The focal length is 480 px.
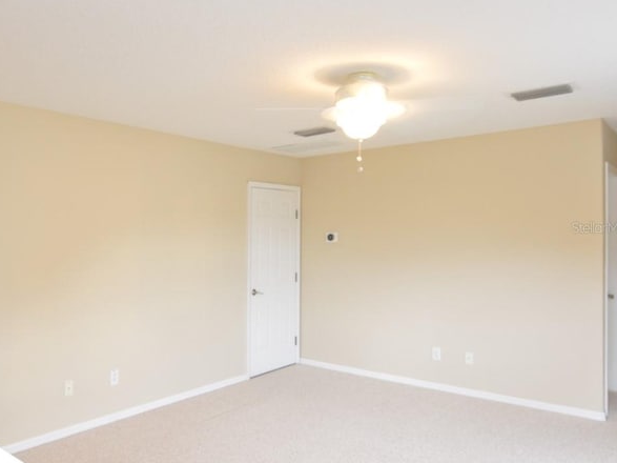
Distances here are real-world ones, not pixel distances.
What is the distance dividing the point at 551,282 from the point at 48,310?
4059mm

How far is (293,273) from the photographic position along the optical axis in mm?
5674

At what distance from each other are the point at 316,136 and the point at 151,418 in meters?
2.87

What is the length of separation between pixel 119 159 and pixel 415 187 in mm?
2849

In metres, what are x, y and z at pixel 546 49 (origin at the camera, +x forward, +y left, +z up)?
(2.41, -1.19, 0.91)

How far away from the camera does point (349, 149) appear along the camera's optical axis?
529 cm

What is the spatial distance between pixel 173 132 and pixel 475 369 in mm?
3561

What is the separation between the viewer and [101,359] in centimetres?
383

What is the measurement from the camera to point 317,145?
498cm

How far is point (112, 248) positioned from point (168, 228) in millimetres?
574

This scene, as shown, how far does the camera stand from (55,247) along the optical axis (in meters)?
3.55

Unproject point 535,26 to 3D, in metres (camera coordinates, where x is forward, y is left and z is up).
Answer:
(2.14, -1.01, 0.91)

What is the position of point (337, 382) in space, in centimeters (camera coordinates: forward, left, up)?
(498, -30, -157)

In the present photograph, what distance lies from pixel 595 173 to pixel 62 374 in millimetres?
4501

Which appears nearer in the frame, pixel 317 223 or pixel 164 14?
pixel 164 14

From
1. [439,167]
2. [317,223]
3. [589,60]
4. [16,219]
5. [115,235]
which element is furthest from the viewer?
[317,223]

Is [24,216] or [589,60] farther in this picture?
[24,216]

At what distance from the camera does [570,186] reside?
4.05 meters

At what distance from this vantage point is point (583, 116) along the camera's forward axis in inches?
151

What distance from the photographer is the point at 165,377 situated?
4.31 metres

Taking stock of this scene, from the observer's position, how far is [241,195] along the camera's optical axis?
16.5ft

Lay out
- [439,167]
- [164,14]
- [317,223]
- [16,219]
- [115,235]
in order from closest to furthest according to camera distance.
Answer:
[164,14], [16,219], [115,235], [439,167], [317,223]

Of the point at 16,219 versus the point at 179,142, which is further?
the point at 179,142
